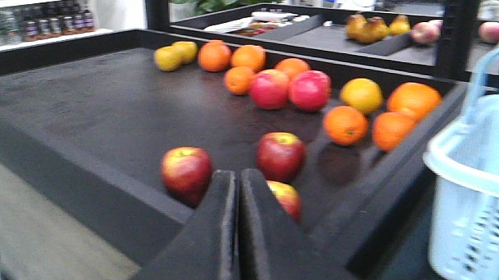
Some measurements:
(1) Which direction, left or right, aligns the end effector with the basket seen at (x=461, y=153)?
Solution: Right!
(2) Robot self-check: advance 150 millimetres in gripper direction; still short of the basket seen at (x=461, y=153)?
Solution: yes
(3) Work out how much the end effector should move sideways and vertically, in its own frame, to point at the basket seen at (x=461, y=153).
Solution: Right 265 millimetres / down 156 millimetres
